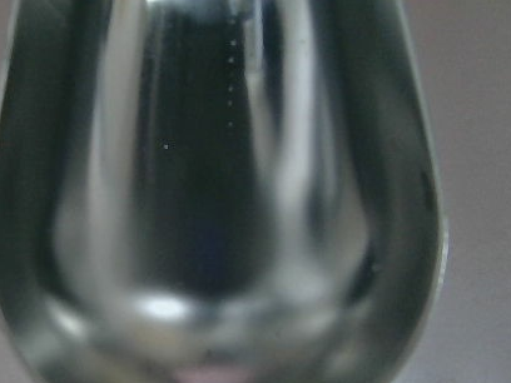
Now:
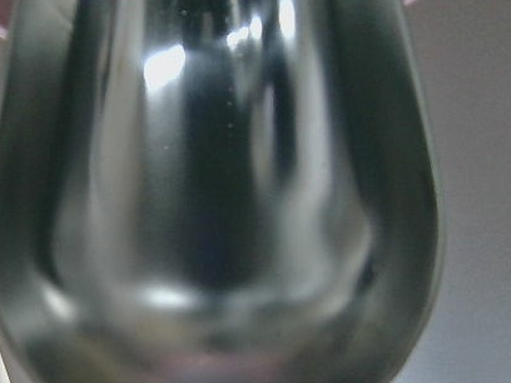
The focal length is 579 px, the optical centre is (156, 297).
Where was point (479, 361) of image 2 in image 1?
[442, 332]
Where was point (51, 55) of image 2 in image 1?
out of view
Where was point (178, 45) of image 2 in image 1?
out of view
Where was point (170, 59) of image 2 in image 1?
out of view
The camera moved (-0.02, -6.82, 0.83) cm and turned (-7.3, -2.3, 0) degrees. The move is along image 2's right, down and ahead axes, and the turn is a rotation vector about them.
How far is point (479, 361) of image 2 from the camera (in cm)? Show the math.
Same point in image 1: (442, 332)
Lens distortion: small
Corrected for the turn = (442, 332) rotated by (7.3, 2.3, 0) degrees = (472, 258)
Disparity in y = 258 - 361 = -103 px
Pixels from centre = 258 - 297 = -39 px
Depth = (focal length · move down - pixels from centre · move ahead) / disparity = (579 · (-6.82) - (-39) · 0.83) / (-103) = (-3948.78 - (-32.37)) / (-103) = -3916.41 / (-103) = 38.0 cm
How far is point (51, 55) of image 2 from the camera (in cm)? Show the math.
Same point in image 1: out of view, so can't triangulate
Estimated depth ≈ 14.2 cm
